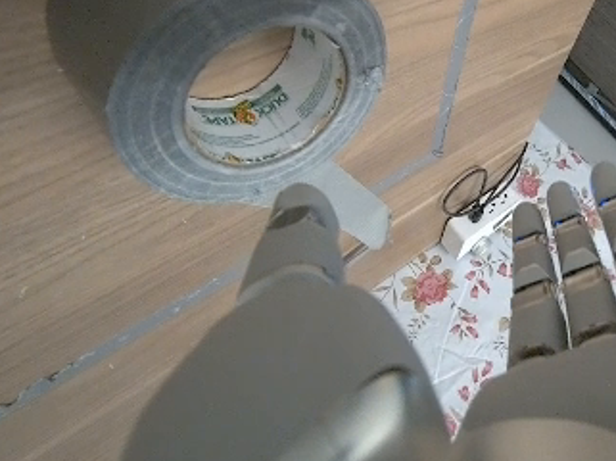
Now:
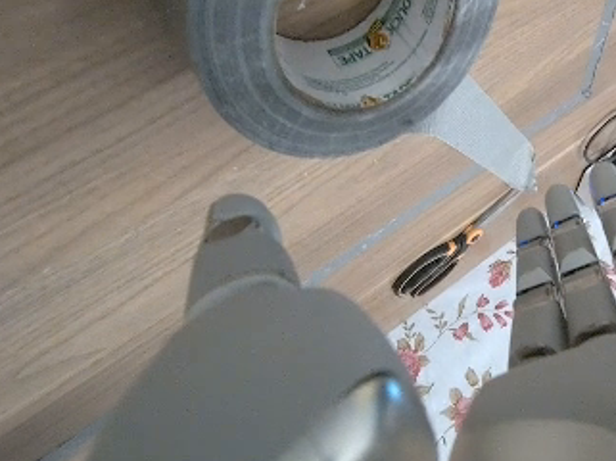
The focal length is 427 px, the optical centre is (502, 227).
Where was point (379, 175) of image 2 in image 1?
[189, 236]
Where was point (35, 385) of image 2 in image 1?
out of view
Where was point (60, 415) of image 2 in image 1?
out of view
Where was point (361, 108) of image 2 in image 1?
moved
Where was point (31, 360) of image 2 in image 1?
out of view
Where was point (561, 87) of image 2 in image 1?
[408, 148]
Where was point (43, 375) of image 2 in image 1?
out of view
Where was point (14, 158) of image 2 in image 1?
out of view
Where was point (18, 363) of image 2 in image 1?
out of view
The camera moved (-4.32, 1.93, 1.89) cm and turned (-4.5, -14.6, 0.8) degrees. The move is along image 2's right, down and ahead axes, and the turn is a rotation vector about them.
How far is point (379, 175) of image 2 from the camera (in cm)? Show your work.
Match in image 1: (189, 236)
Lens distortion: small
Corrected for the turn = (189, 236) rotated by (4.5, 14.6, -0.8) degrees = (332, 206)
Shift in x = 332 − 379 = -47 px
Pixels from centre = 332 − 502 = -170 px
Depth = (focal length × move right − pixels from centre × move ahead) / shift = (427 × (-4.32) − (-170) × 1.89) / (-47) = (-1844.64 − (-321.3)) / (-47) = -1523.34 / (-47) = 32.4 cm
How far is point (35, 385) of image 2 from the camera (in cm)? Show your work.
Match in image 1: out of view, so can't triangulate
Estimated depth ≈ 25.4 cm
